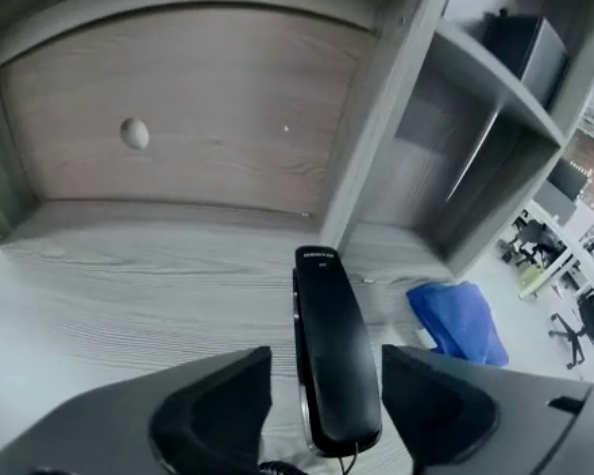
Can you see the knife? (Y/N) N
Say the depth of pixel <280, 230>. 312mm
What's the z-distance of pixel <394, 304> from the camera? 240mm
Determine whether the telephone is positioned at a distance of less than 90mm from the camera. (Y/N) N
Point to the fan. I can't find the fan in this picture.
